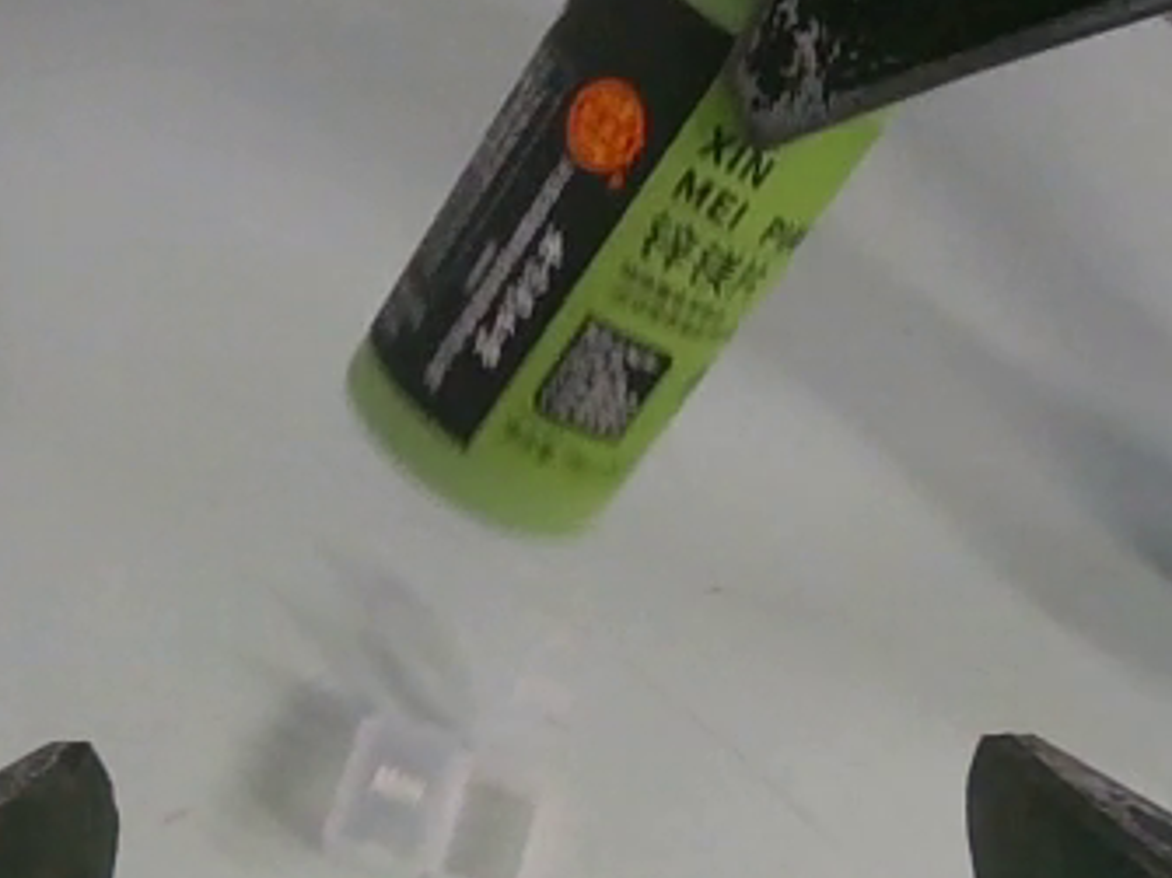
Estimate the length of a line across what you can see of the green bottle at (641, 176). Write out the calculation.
True size ≈ 4.8 cm
Opposite edges: (511, 95), (784, 265)
Apparent size = √((784 - 511)² + (265 - 95)²) = 322 px
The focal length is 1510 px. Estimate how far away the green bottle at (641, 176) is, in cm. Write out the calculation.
Distance from the camera = focal length · true size / apparent size = 1510 · 4.8 / 322 = 22.5 cm
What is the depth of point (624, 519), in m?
0.477
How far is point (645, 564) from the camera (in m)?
0.472
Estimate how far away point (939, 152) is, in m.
0.591
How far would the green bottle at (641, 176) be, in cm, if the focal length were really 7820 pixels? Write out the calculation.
Distance from the camera = focal length · true size / apparent size = 7820 · 4.8 / 322 = 116.6 cm
